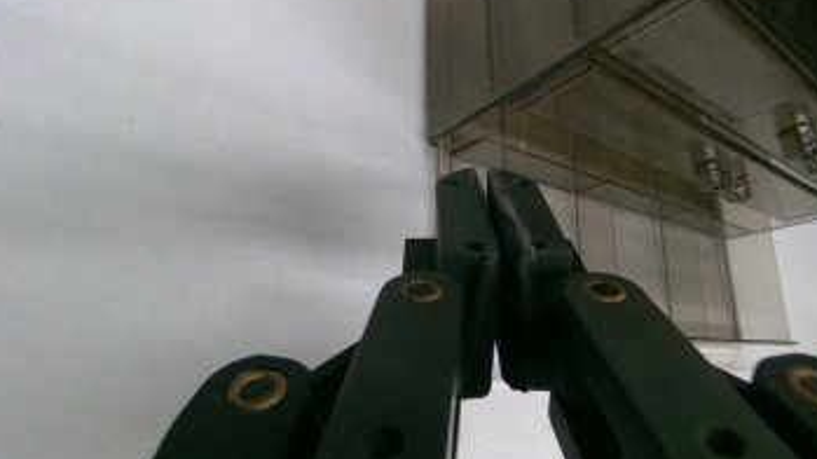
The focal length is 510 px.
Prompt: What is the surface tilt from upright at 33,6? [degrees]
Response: 90 deg

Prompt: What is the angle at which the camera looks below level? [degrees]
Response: 53 deg

